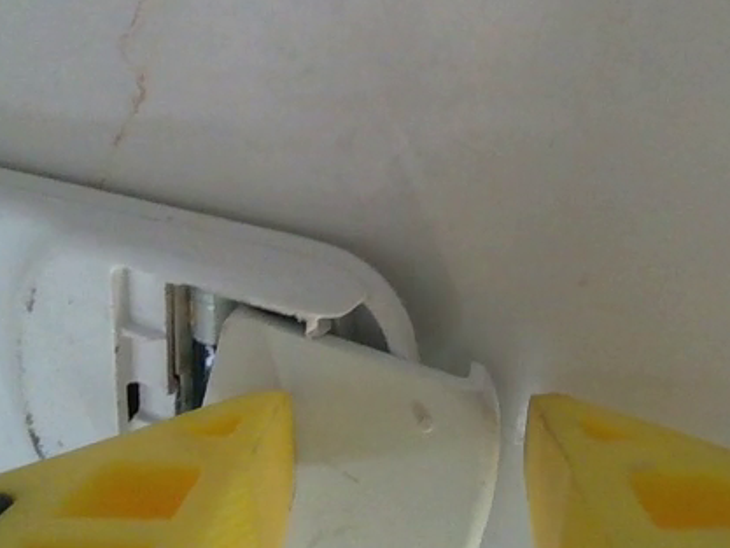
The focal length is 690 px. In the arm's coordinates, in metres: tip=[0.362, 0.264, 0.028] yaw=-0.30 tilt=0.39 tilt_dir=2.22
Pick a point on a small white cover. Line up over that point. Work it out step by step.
Small white cover: at (372, 457)
Going straight down, the gripper lands at: (410, 424)
Error right in the image ≈ -0.004 m
Error up in the image ≈ -0.003 m
Image right, in the arm's axes = (cos(yaw), sin(yaw)) = (cos(-0.30), sin(-0.30)) = (0.955, -0.296)
Image up, in the arm's axes = (-sin(yaw), cos(yaw)) = (0.296, 0.955)
Move = error right × image right + error up × image up = -0.004 × (0.955, -0.296) + (-0.003) × (0.296, 0.955) = (-0.005, -0.002) m
New position = tip + move = (0.362, 0.264) + (-0.005, -0.002) = (0.357, 0.262) m
Length of the move = √((-0.005)² + (-0.002)²) = 0.005 m
Lined up already (within 0.02 m)? 0.005 < 0.02, so yes
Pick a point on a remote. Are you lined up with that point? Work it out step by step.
Remote: at (18, 268)
Going straight down, the gripper lands at: (410, 424)
Error right in the image ≈ -0.062 m
Error up in the image ≈ 0.017 m
Image right, in the arm's axes = (cos(yaw), sin(yaw)) = (cos(-0.30), sin(-0.30)) = (0.955, -0.296)
Image up, in the arm's axes = (-sin(yaw), cos(yaw)) = (0.296, 0.955)
Move = error right × image right + error up × image up = -0.062 × (0.955, -0.296) + 0.017 × (0.296, 0.955) = (-0.054, 0.035) m
New position = tip + move = (0.362, 0.264) + (-0.054, 0.035) = (0.308, 0.299) m
Length of the move = √((-0.054)² + 0.035²) = 0.064 m
Lined up (within 0.02 m)? 0.064 ≥ 0.02, so no
